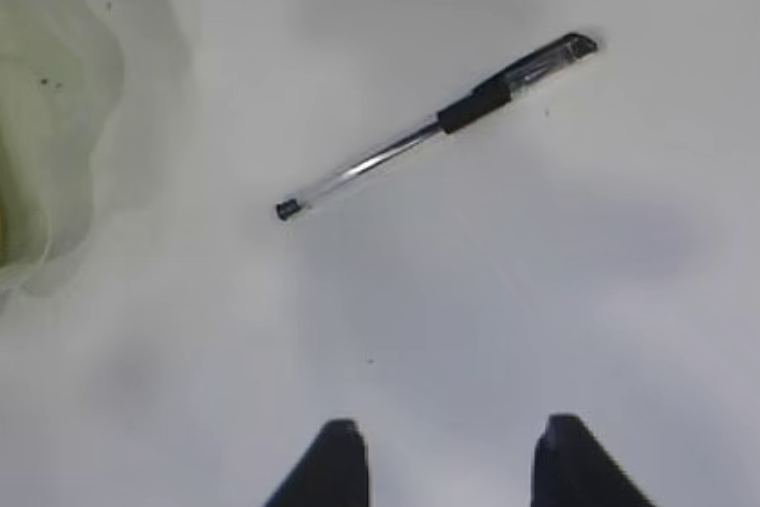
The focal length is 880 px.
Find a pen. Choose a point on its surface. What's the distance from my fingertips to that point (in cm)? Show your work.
Where the fingertips would meet: at (442, 442), depth ≈ 12.1 cm
Pen: at (558, 56), depth ≈ 33.8 cm
Ahead = object depth - fingertip depth = 33.8 - 12.1 = 21.7 cm
Right of the fingertips ≈ 4.2 cm
Down from the fingertips ≈ -10.2 cm
Distance = √(ahead² + right² + down²) = √(21.7² + 4.2² + (-10.2)²) = 24.3 cm
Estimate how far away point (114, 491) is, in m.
0.411
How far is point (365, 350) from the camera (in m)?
0.367
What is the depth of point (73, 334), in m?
0.425
